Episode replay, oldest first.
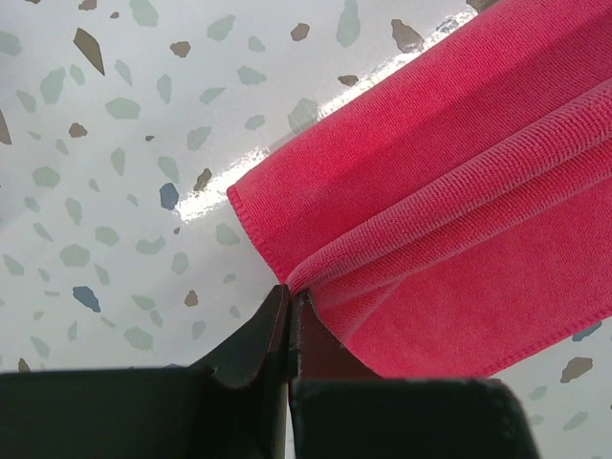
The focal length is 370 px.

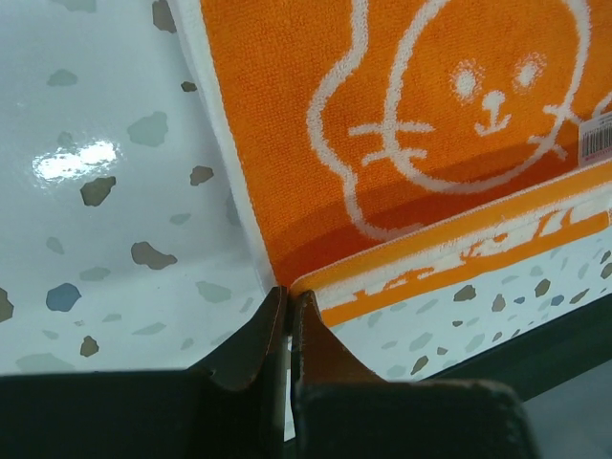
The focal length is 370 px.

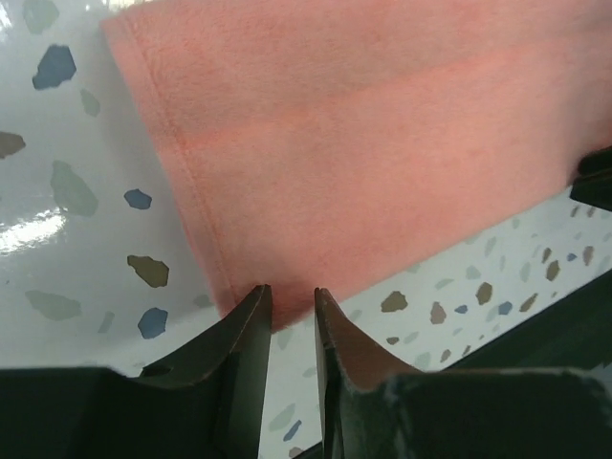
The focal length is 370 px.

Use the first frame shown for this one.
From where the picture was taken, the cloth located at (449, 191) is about 14.7 centimeters away.
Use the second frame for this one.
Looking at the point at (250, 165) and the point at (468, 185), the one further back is the point at (468, 185).
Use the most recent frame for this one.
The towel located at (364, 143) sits 16.4 centimeters from the camera.
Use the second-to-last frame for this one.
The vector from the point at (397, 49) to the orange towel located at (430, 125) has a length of 3.7 centimeters.
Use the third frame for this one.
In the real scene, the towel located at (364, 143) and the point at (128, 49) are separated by 9.6 centimeters, point to point.
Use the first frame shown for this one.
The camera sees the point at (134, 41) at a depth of 20.3 centimeters.
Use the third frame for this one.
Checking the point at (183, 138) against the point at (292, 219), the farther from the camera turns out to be the point at (292, 219).
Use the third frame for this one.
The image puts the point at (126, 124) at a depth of 13.2 centimeters.
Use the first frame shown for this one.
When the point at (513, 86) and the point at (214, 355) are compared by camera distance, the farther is the point at (513, 86).
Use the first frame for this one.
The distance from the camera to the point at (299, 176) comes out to 18.9 centimeters.
